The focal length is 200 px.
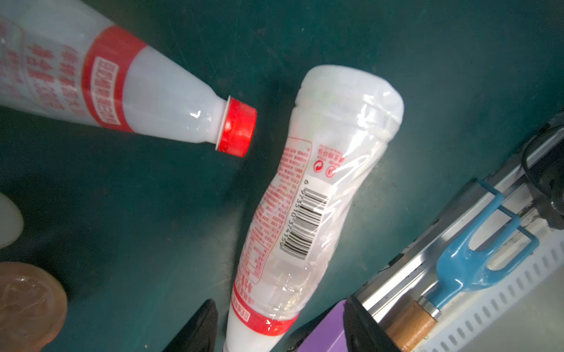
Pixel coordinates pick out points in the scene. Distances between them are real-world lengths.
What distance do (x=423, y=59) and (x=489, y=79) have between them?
62 mm

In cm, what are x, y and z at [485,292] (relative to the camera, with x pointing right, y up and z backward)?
(21.3, -9.5, -20.1)

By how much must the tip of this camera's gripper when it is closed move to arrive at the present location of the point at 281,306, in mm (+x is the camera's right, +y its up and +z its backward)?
(3, -10, -20)

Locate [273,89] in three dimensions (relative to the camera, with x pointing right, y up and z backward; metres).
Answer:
(-0.003, 0.066, -0.135)

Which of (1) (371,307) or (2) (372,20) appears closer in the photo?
(2) (372,20)

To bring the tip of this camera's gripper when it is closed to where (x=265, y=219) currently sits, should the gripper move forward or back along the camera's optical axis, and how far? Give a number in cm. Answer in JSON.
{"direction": "forward", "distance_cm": 2.3}

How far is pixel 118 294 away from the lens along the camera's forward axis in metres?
0.150

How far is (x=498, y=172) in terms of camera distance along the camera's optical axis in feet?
0.581

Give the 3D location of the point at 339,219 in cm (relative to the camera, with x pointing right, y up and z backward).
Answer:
(3.2, -1.4, -10.3)

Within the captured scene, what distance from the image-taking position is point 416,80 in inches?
5.84

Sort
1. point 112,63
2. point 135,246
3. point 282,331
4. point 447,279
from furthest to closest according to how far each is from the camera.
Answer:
1. point 447,279
2. point 135,246
3. point 282,331
4. point 112,63

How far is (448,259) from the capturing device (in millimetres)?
171

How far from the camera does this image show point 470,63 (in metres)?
0.151

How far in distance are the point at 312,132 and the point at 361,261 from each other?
0.425 ft

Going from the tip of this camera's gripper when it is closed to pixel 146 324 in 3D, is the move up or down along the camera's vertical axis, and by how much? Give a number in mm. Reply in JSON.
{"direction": "down", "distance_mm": 49}

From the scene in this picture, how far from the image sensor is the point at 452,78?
15.2 cm

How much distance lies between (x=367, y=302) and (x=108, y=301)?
22.0cm

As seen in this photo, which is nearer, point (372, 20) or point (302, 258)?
point (302, 258)

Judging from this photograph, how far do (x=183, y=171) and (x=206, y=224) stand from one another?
4.0cm

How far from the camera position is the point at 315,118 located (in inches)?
3.89

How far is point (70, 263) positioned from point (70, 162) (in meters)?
0.069

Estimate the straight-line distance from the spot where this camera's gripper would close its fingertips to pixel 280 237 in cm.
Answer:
3.2

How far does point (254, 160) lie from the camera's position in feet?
0.470

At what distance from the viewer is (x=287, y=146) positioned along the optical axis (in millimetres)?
116

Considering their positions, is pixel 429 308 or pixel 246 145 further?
pixel 429 308

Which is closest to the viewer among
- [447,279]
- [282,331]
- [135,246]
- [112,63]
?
[112,63]

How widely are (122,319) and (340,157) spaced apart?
0.197 meters
